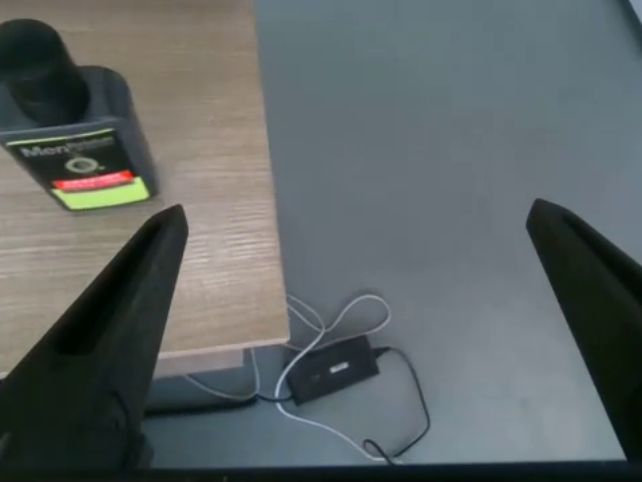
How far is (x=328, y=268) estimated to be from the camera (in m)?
1.058

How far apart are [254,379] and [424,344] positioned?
40.7 cm

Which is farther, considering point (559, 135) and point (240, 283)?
point (559, 135)

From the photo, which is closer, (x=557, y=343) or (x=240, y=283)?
(x=240, y=283)

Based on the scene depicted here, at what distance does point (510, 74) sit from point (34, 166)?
4.939 feet

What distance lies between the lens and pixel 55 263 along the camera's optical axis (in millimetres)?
289

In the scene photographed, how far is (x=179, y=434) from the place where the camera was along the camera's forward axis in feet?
2.880

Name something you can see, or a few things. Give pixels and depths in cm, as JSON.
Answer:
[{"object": "floor", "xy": [456, 268], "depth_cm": 114.1}]

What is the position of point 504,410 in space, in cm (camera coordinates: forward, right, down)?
(102.7, 43.3, 39.8)

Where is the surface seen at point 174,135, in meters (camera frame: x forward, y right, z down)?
(0.340, -0.114, -0.082)

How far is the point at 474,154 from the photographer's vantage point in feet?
4.192

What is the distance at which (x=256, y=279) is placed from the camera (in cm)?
32.1

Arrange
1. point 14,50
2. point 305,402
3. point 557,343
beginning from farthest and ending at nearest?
point 557,343 > point 305,402 > point 14,50

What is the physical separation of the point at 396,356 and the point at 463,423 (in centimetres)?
21.1

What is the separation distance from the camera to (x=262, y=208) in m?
0.338

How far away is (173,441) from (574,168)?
1.316 metres

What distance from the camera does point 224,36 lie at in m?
0.382

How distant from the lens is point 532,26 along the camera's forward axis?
153.1 cm
